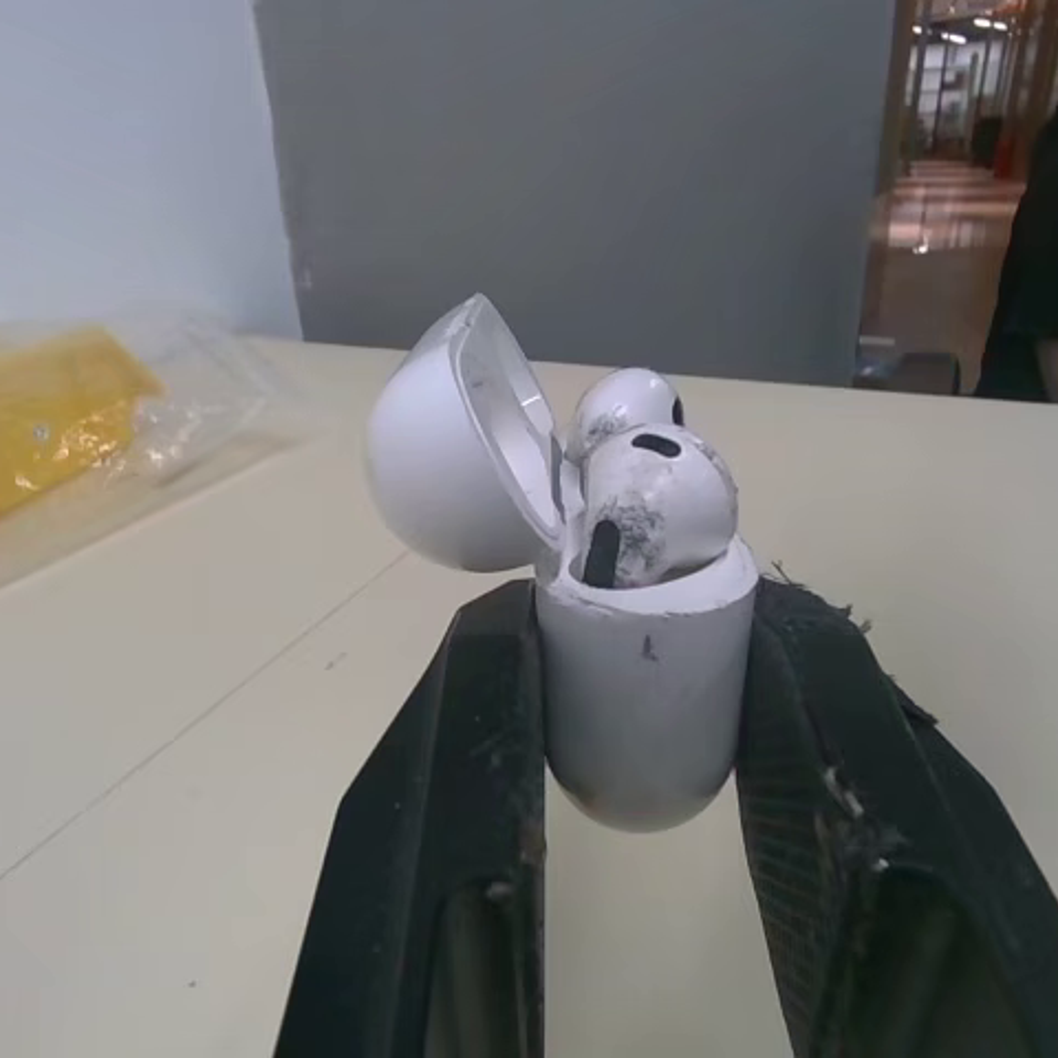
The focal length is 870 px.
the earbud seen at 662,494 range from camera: 7 cm
